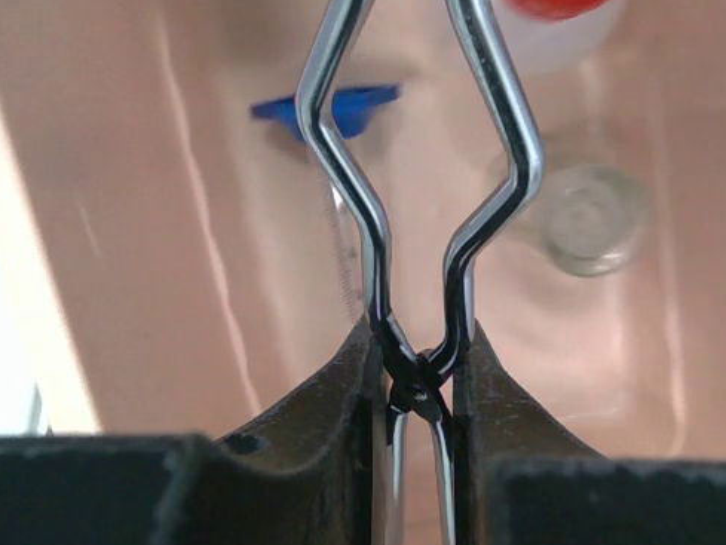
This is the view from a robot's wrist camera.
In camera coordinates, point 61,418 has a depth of 160 mm.
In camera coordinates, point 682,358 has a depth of 258 mm.
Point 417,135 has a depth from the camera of 281 mm.
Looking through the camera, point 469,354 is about 112 mm away.
